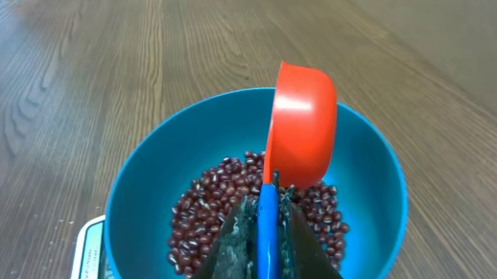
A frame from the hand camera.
Q1. How far are the tips of the gripper jaws from the scale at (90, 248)? Use a full sentence.
A1. The distance from the fingertips to the scale is 21.9 cm.

Q2. How far are the tips of the gripper jaws from the teal bowl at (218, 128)? Use a full sentence.
A2. The distance from the fingertips to the teal bowl is 16.3 cm.

